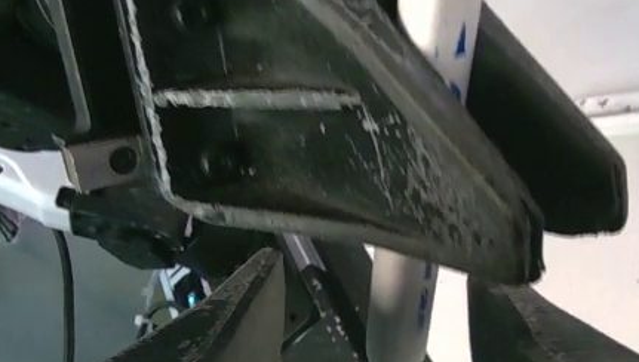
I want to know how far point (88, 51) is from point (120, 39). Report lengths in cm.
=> About 0.7 centimeters apart.
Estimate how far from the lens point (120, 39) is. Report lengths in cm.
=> It's about 14.0 centimeters away.
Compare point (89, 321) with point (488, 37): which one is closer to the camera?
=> That would be point (488, 37).
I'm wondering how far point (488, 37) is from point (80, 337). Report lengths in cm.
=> Around 56.7 centimeters.
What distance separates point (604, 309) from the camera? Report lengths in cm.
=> 32.6 centimeters or so.
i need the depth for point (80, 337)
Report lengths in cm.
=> It's about 58.7 centimeters away.
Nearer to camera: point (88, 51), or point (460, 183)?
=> Point (460, 183) is closer.
